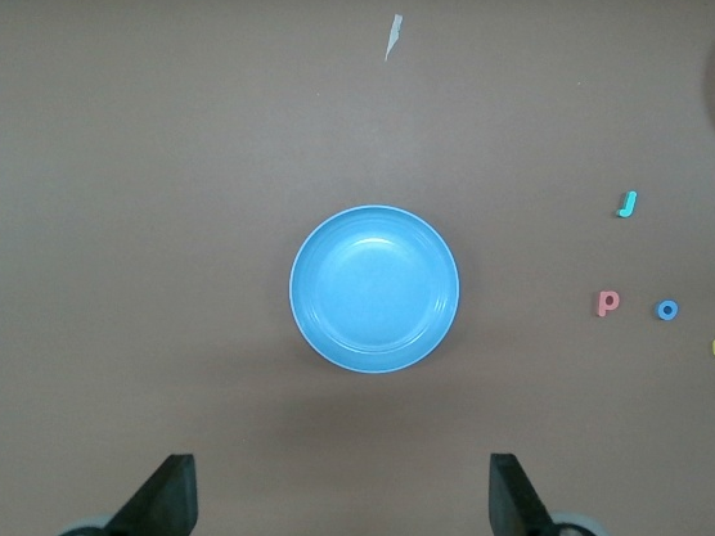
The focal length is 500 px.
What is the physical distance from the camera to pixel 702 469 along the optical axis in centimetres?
62.3

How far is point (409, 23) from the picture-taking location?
22.78 inches

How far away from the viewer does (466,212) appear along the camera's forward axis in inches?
23.50

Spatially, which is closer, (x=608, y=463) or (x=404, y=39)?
(x=404, y=39)

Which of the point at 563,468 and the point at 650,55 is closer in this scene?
the point at 650,55

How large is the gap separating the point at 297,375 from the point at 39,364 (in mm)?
313

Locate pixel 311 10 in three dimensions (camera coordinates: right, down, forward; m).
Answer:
(-0.052, -0.296, 0.578)

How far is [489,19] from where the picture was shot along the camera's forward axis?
57.8 centimetres

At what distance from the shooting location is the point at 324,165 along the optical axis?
1.943 ft

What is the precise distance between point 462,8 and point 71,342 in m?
0.611

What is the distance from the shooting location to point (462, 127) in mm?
589

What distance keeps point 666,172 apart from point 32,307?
30.86 inches

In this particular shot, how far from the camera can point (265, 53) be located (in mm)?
582

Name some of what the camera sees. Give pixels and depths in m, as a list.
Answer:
- blue plate [374, 288]: 0.598 m

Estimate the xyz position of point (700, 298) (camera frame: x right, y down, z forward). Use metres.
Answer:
(0.431, 0.039, 0.605)

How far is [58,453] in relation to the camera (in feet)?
2.038

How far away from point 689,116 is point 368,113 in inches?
15.33
